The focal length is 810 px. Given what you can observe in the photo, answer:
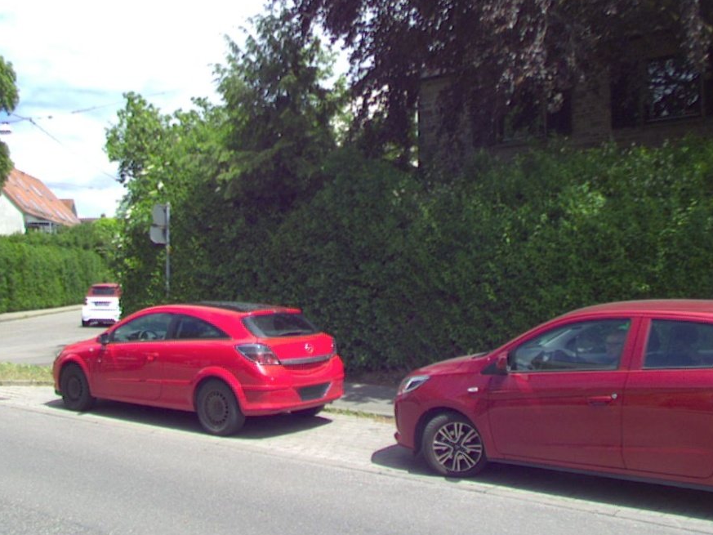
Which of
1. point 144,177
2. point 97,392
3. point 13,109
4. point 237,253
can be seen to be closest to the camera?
point 97,392

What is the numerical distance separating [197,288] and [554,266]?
663cm

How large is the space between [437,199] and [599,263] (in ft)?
8.54

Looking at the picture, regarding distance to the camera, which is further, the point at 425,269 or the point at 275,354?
the point at 425,269

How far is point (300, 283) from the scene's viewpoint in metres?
13.5

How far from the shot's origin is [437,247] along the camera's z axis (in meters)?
12.2

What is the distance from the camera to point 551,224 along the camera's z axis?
11394 millimetres

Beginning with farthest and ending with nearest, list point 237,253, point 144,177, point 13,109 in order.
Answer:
point 13,109, point 144,177, point 237,253

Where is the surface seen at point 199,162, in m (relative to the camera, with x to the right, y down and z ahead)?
(-2.61, -1.68, 13.26)

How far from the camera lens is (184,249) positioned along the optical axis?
1510cm

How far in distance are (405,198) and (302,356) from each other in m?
4.63

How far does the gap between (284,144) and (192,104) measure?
5.39 m

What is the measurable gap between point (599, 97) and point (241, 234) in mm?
10008

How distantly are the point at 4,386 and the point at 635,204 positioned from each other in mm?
9641

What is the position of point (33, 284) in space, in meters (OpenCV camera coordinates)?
(-16.78, 0.89, 40.71)

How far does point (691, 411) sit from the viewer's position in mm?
5990

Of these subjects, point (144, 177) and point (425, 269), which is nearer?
point (425, 269)

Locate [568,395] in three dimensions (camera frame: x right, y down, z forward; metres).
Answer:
(1.60, 0.96, 6.51)

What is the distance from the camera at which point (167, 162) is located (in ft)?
52.7

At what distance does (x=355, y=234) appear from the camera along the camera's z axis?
42.5 ft

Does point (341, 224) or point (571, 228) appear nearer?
point (571, 228)

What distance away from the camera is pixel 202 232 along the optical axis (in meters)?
14.9

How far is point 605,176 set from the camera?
1160cm
